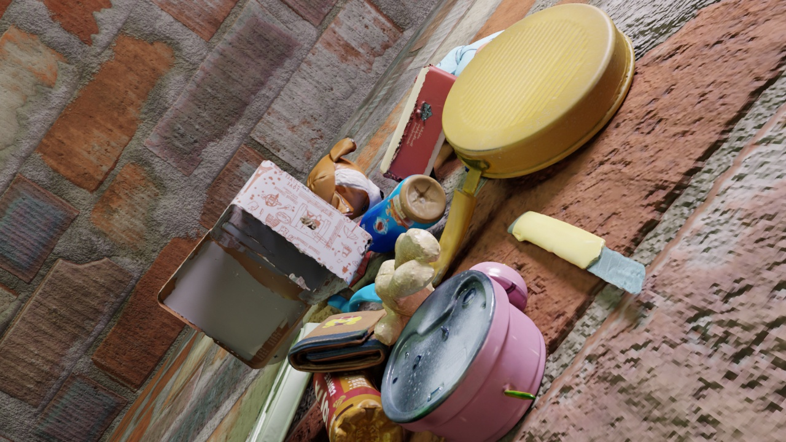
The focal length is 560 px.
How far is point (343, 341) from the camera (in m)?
0.533
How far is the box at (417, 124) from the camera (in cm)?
80.2
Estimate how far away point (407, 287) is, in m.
0.455
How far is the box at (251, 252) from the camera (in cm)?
75.2
